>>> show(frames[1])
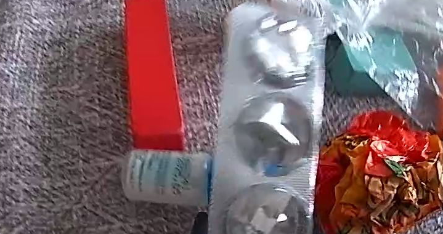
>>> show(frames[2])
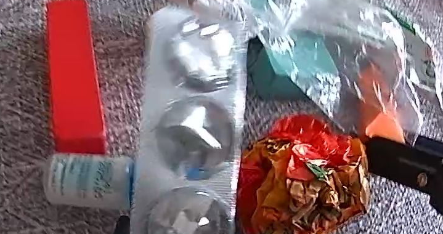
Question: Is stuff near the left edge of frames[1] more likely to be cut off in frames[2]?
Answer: yes

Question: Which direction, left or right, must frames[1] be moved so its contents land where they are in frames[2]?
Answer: left

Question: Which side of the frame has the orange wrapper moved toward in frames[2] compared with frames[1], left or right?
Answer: left

